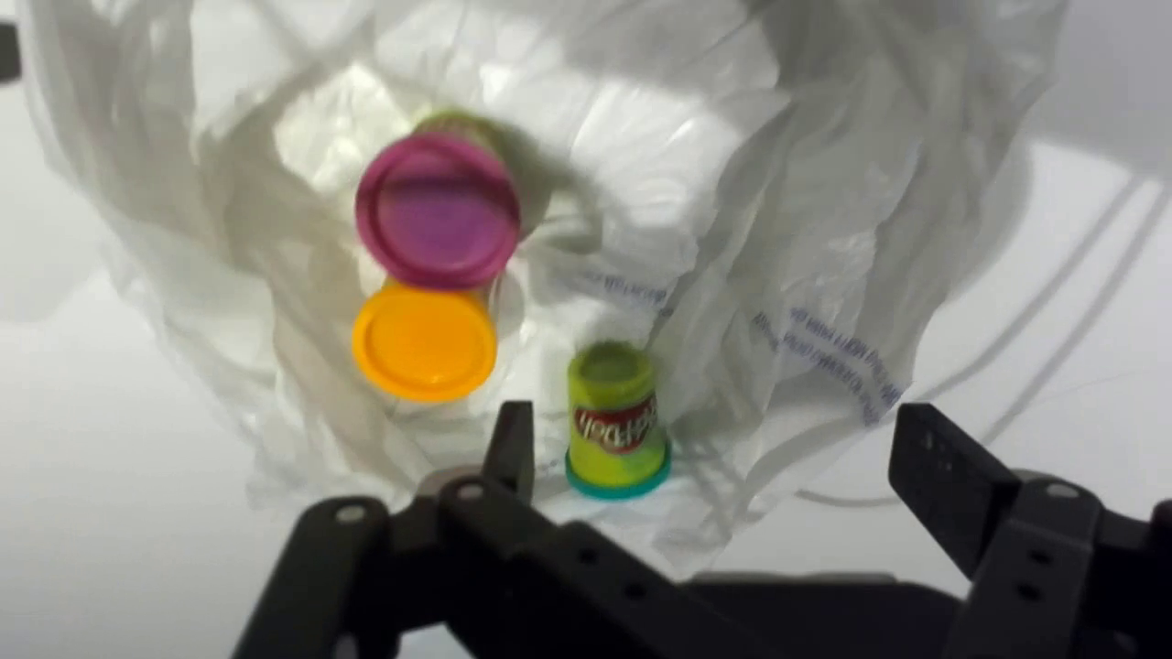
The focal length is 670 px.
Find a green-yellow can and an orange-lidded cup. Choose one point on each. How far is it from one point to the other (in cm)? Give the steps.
Green-yellow can: pixel (616, 425), depth ≈ 29.4 cm
Orange-lidded cup: pixel (426, 342), depth ≈ 24.0 cm
Offset in the image plane ≈ 7.9 cm
Depth offset = 29.4 − 24.0 = 5.4 cm
Straight-line distance = √(offset in the image plane² + depth offset²) = √(7.9² + 5.4²) = 9.6 cm
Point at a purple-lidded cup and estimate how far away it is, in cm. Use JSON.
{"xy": [439, 210], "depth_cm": 21.1}
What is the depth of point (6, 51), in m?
0.221
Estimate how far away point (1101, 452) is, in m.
0.387
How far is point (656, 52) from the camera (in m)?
0.233
